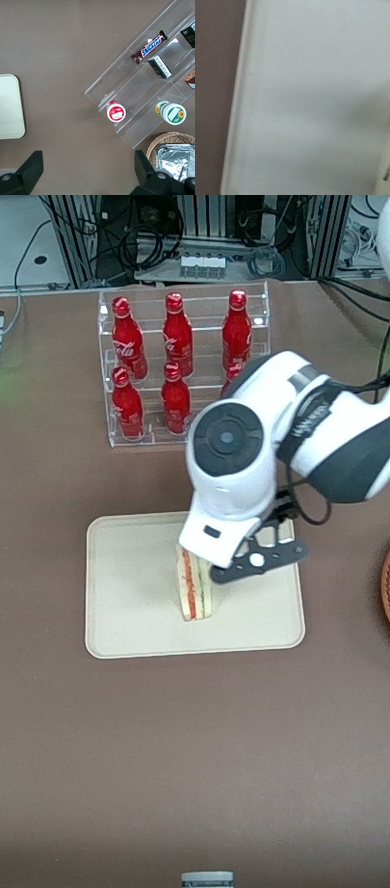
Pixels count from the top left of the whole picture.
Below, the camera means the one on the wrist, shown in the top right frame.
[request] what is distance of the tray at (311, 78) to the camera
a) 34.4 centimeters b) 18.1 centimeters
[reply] a) 34.4 centimeters
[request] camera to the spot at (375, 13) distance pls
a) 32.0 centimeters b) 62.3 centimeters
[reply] a) 32.0 centimeters
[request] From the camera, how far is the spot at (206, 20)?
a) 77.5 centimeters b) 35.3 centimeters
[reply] b) 35.3 centimeters
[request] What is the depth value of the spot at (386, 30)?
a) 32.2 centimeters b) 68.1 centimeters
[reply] a) 32.2 centimeters
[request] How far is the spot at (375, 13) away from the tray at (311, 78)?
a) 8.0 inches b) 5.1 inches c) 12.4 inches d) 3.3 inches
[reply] d) 3.3 inches
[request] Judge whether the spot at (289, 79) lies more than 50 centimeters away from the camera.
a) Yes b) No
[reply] b) No
